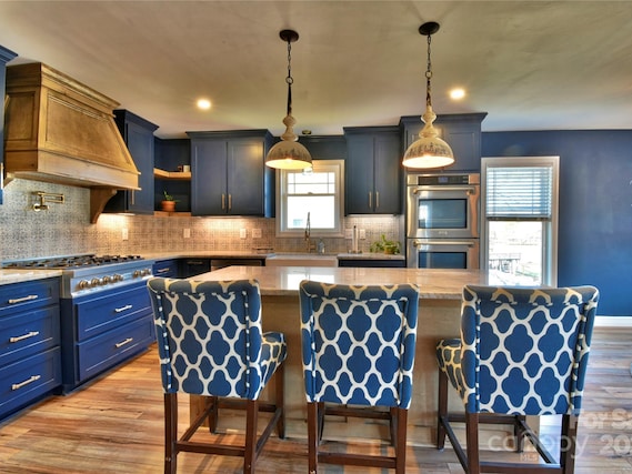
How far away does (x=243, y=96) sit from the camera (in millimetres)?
2990

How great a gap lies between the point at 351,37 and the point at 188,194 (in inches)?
126

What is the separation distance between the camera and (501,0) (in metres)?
1.67

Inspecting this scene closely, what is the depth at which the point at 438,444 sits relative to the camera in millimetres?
1734

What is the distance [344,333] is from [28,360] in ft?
7.42

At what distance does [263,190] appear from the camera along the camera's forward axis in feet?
13.3

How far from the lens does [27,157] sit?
8.04 feet

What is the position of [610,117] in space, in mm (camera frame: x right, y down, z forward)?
(3308, -1347, 3403)

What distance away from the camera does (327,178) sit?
4.29 metres

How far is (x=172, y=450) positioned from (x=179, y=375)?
0.36 metres

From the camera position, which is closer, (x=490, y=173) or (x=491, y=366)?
(x=491, y=366)

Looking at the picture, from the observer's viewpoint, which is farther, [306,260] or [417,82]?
[306,260]

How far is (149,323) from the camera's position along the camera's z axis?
3.27m

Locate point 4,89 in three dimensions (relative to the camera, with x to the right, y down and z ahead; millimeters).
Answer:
(-2290, -1092, 2429)

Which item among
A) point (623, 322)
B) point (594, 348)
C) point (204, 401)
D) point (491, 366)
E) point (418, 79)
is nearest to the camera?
point (491, 366)

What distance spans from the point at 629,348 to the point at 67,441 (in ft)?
16.0

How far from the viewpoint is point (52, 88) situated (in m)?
2.62

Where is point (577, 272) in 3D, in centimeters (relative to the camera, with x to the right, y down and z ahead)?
(337, 46, 393)

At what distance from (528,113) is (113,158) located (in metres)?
4.32

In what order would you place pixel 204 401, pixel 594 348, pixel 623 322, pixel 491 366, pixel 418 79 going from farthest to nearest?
1. pixel 623 322
2. pixel 594 348
3. pixel 418 79
4. pixel 204 401
5. pixel 491 366

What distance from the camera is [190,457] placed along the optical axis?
1763mm

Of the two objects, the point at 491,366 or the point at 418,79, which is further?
the point at 418,79

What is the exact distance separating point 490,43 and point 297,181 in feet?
8.99
